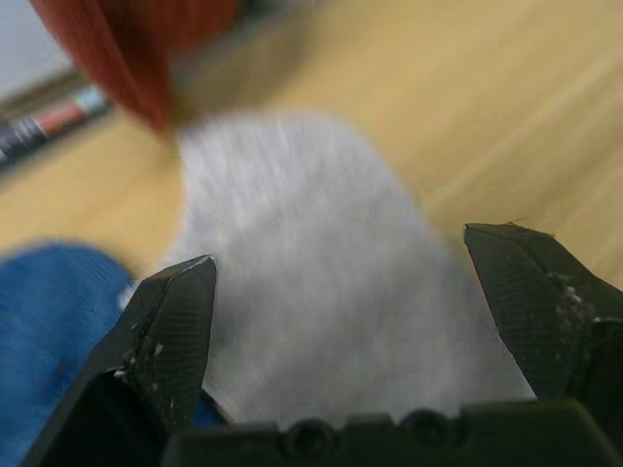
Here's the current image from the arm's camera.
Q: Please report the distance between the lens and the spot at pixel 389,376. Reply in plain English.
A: 4.3 inches from the camera.
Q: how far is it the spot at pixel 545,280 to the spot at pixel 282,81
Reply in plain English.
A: About 4.8 inches, straight-line.
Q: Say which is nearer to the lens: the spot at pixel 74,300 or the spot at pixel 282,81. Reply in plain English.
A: I'd say the spot at pixel 74,300.
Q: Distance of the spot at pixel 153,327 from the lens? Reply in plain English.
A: Maybe 2.7 inches.
